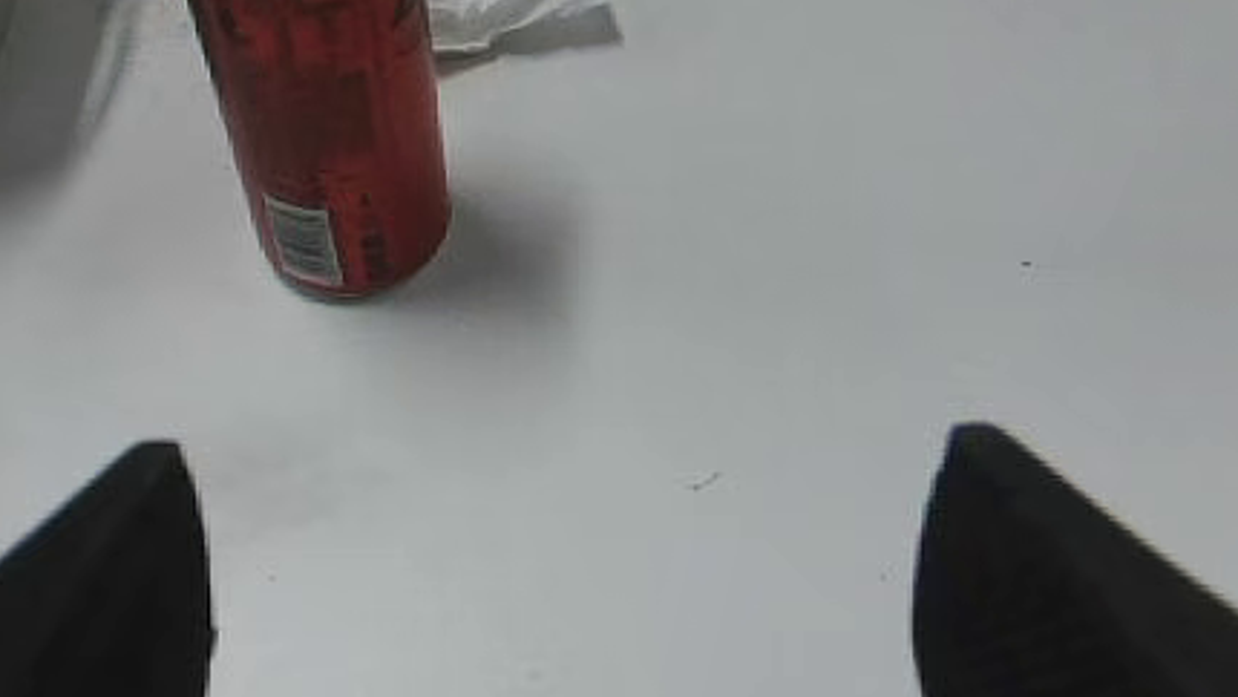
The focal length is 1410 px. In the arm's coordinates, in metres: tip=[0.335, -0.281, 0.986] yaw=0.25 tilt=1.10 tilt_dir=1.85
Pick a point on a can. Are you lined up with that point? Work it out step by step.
Can: pixel (306, 21)
Where the gripper would land if it went straight down: below the picture
Error right in the picture ≈ -0.061 m
Error up in the picture ≈ 0.183 m
Picture right, in the arm's axes = (cos(yaw), sin(yaw)) = (cos(0.25), sin(0.25)) = (0.969, 0.247)
Picture up, in the arm's axes = (-sin(yaw), cos(yaw)) = (-0.247, 0.969)
Move = error right × picture right + error up × picture up = -0.061 × (0.969, 0.247) + 0.183 × (-0.247, 0.969) = (-0.104, 0.162) m
New position = tip + move = (0.335, -0.281) + (-0.104, 0.162) = (0.231, -0.119) m
Length of the move = √((-0.104)² + 0.162²) = 0.193 m
Lined up (within 0.02 m)? 0.193 ≥ 0.02, so no
